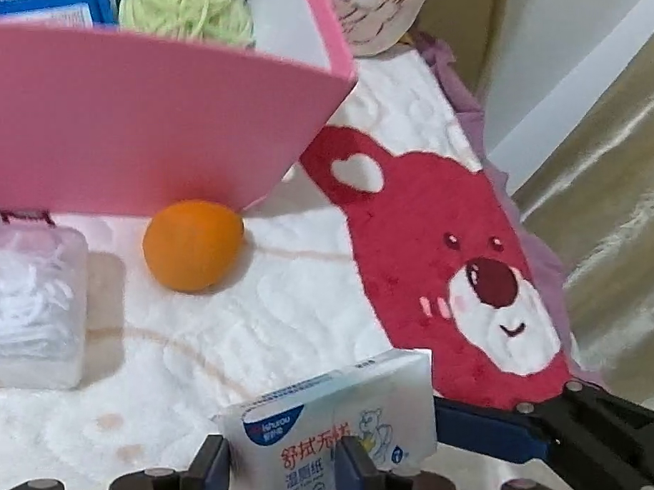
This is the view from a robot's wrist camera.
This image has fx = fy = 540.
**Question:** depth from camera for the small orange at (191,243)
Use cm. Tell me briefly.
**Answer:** The range from the camera to the small orange at (191,243) is 22.4 centimeters.

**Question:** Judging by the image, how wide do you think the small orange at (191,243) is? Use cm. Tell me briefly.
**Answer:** The estimated width of the small orange at (191,243) is 4.2 centimeters.

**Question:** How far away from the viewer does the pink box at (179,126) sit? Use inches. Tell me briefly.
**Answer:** Looking through the camera, the pink box at (179,126) is about 7.8 inches away.

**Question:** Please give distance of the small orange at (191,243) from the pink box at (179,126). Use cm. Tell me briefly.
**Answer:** Straight-line distance, the small orange at (191,243) to the pink box at (179,126): 5.0 centimeters.

